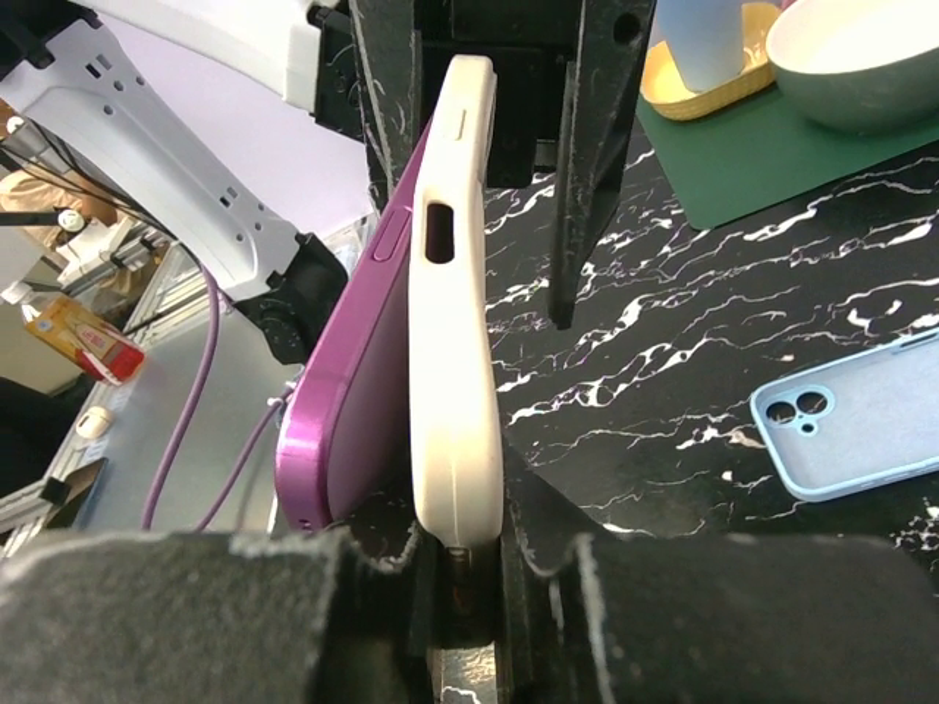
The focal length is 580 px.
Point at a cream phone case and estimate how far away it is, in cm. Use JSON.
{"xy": [455, 411], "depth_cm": 7.6}
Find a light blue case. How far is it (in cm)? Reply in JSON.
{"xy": [848, 426], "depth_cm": 31.8}
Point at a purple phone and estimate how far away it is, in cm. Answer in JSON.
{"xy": [344, 429], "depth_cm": 8.2}
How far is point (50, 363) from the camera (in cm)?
222.0
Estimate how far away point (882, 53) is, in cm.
45.0
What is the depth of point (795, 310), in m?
0.383
